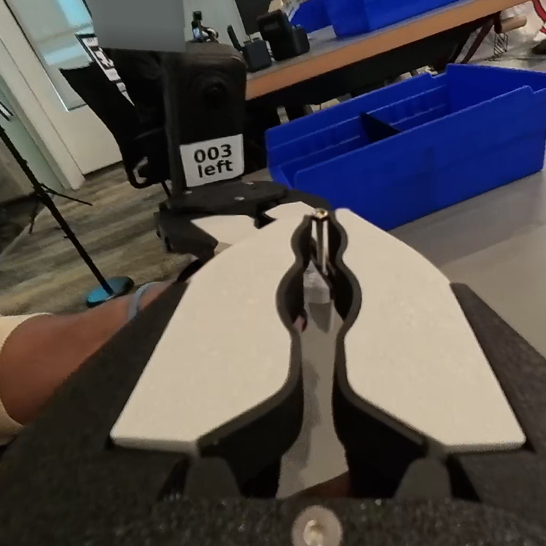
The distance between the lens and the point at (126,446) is 6.8 centimetres.
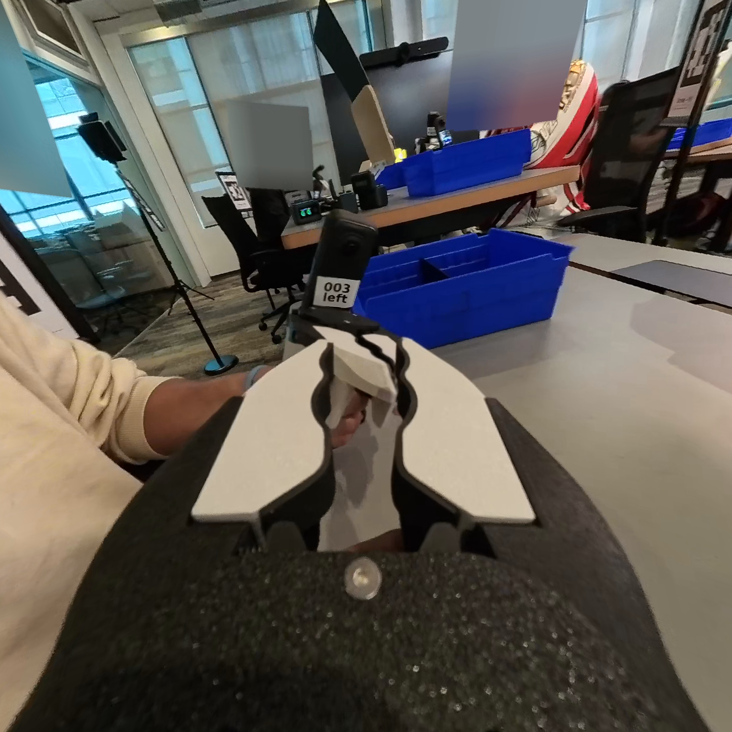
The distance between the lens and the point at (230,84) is 386.9 centimetres.
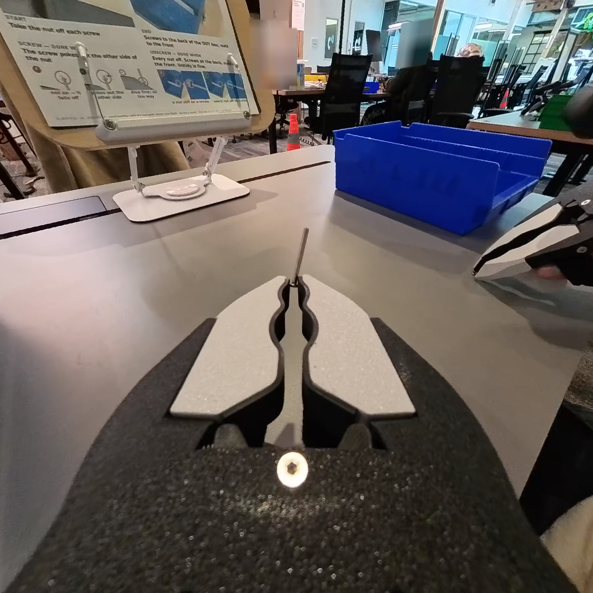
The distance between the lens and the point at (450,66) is 178.8 centimetres.
